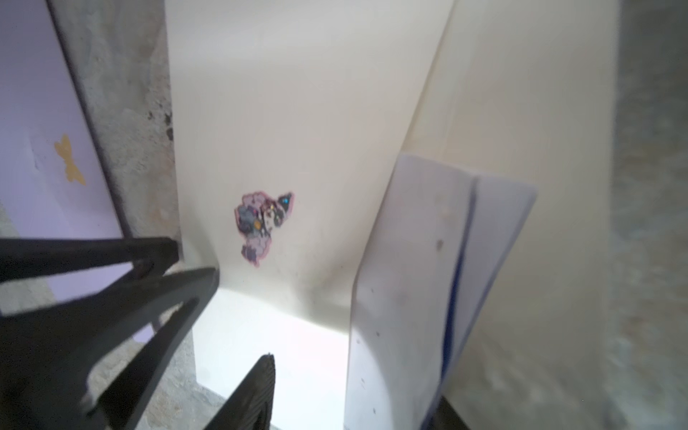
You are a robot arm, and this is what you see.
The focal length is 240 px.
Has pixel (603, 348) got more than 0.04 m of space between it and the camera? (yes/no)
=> Yes
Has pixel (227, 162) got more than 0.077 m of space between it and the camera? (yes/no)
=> Yes
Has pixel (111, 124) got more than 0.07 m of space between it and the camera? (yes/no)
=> Yes
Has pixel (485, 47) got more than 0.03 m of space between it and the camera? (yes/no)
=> Yes
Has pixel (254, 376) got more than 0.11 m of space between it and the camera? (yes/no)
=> No
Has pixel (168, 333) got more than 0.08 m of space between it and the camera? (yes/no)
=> Yes
